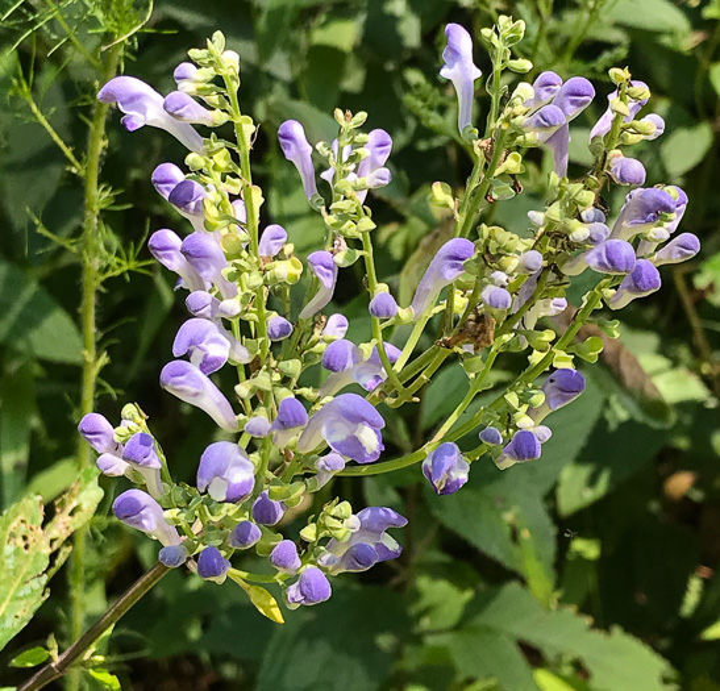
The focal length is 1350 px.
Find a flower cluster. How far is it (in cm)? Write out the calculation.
Location: (374, 370)
Endpoints: (116, 512), (642, 86)
Apparent size = √((642 − 116)² + (512 − 86)²) = 677 px
Real size ≈ 11.4 cm
Depth = focal length × real size ÷ apparent size = 1350 × 11.4 ÷ 677 = 22.7 cm
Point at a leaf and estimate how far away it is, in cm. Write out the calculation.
Location: (519, 495)
Endpoints: (479, 548), (600, 392)
Apparent size = √((600 − 479)² + (548 − 392)²) = 197 px
Real size ≈ 5.1 cm
Depth = focal length × real size ÷ apparent size = 1350 × 5.1 ÷ 197 = 34.9 cm
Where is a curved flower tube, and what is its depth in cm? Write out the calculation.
Location: (461, 71)
Endpoints: (456, 24), (463, 132)
Apparent size = √((463 − 456)² + (132 − 24)²) = 108 px
Real size ≈ 2.0 cm
Depth = focal length × real size ÷ apparent size = 1350 × 2.0 ÷ 108 = 25.0 cm
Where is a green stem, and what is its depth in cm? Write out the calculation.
Location: (375, 319)
Endpoints: (363, 233), (396, 390)
Apparent size = √((396 − 363)² + (390 − 233)²) = 160 px
Real size ≈ 2.7 cm
Depth = focal length × real size ÷ apparent size = 1350 × 2.7 ÷ 160 = 22.8 cm
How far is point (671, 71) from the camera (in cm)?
41.6
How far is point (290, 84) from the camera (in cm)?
37.8
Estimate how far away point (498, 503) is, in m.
0.35
